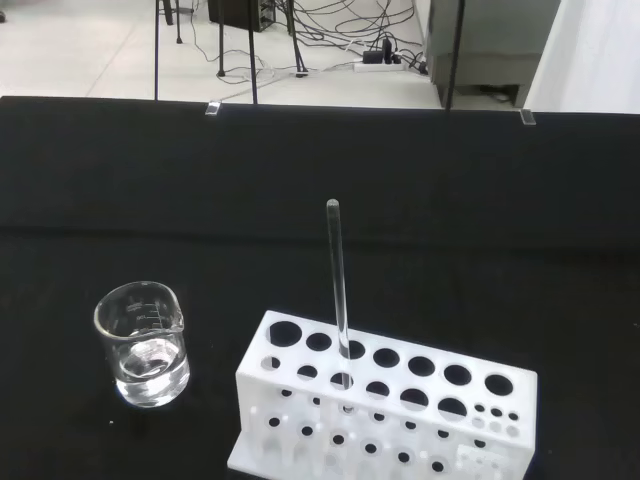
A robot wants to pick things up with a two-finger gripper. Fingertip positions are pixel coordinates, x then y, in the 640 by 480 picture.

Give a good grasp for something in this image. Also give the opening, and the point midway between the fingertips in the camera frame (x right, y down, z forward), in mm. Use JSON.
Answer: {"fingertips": [[87, 347], [192, 317]], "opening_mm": 89, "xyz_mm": [-157, 79, 534]}

